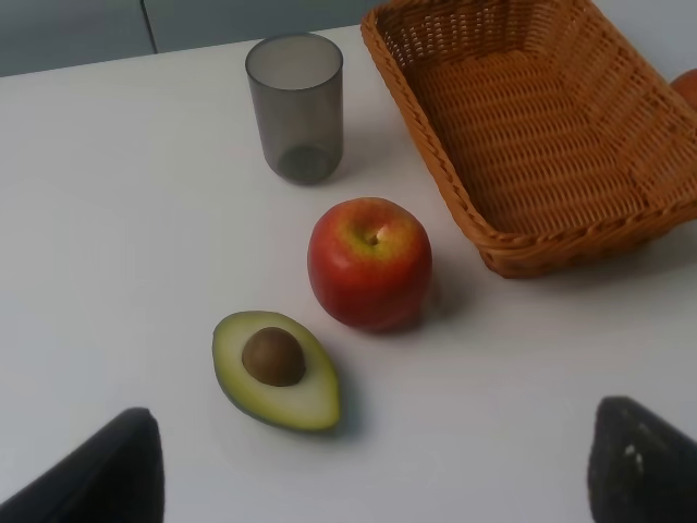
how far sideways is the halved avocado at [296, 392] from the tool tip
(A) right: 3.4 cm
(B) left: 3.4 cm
B
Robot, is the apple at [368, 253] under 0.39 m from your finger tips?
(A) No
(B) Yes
B
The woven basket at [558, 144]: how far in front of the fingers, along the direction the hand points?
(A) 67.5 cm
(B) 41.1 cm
B
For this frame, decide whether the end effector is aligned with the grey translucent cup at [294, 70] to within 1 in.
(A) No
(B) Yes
A
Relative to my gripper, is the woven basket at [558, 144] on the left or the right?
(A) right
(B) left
A
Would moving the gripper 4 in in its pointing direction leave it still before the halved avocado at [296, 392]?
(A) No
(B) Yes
B
